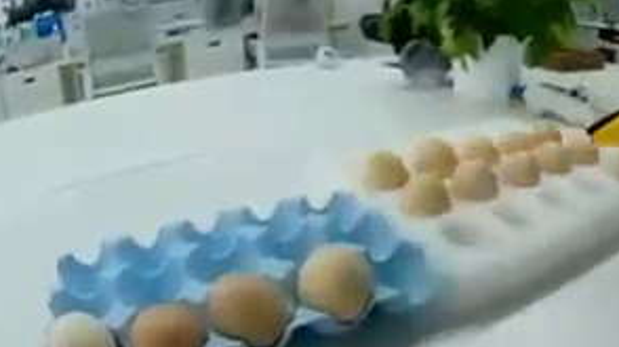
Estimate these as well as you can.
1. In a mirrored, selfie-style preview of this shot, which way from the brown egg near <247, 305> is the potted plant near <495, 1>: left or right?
left
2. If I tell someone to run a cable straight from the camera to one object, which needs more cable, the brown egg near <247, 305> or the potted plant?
the potted plant
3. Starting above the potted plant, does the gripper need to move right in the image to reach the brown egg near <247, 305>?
no
